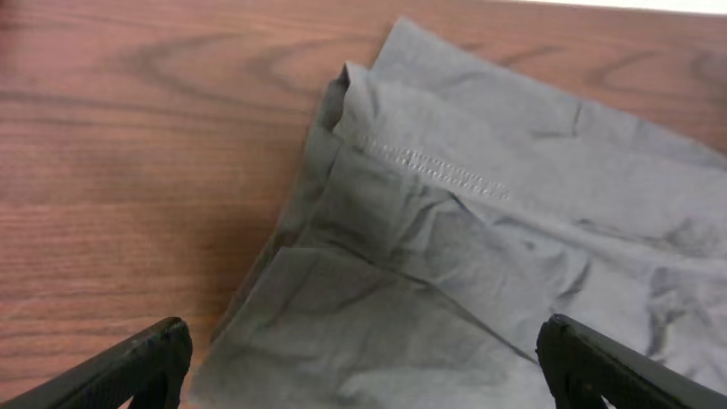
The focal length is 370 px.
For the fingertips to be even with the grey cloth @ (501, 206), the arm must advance 17.7 centimetres.
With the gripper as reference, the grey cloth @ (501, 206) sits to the right.
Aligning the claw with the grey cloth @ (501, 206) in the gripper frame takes 10.2 centimetres right and 5.0 centimetres down.
